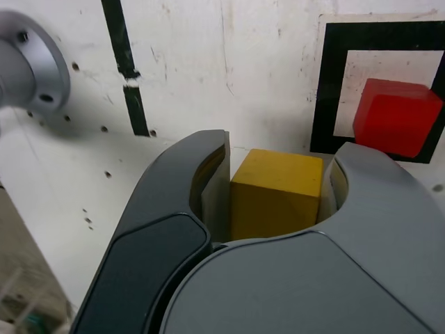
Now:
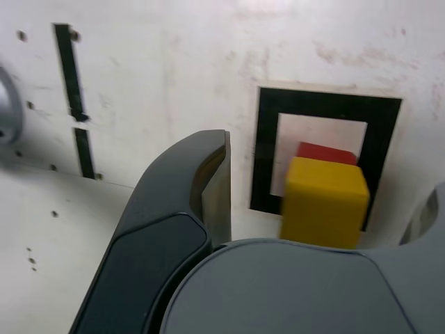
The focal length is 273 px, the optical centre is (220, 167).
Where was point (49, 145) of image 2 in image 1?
[98, 107]
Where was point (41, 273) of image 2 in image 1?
[96, 231]
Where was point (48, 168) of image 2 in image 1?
[98, 130]
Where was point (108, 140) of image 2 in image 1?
[160, 96]
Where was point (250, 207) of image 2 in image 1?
[310, 150]
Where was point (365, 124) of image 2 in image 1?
[442, 52]
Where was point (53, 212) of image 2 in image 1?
[106, 173]
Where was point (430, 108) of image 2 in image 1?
out of view
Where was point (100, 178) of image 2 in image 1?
[154, 135]
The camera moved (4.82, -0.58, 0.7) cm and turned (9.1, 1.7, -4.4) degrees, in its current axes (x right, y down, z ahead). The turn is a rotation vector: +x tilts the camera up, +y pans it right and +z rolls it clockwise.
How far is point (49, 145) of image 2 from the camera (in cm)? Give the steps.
Same point in image 1: (98, 107)
Lens distortion: small
With the camera's turn undone = (98, 107) rotated by (-9.1, -1.7, 4.4) degrees = (95, 141)
Disparity in x = 95 - 49 = 46 px
Pixels from centre = 95 - 220 = -125 px
Depth = (focal length × move right - pixels from centre × move ahead) / disparity = (273 × 4.82 - (-125) × 0.7) / 46 = (1315.86 - (-87.5)) / 46 = 1403.36 / 46 = 30.5 cm
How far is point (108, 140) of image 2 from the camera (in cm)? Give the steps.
Same point in image 1: (160, 96)
Lens distortion: small
With the camera's turn undone = (160, 96) rotated by (-9.1, -1.7, 4.4) degrees = (157, 136)
Disparity in x = 157 - 108 = 49 px
Pixels from centre = 157 - 220 = -63 px
Depth = (focal length × move right - pixels from centre × move ahead) / disparity = (273 × 4.82 - (-63) × 0.7) / 49 = (1315.86 - (-44.1)) / 49 = 1359.96 / 49 = 27.8 cm
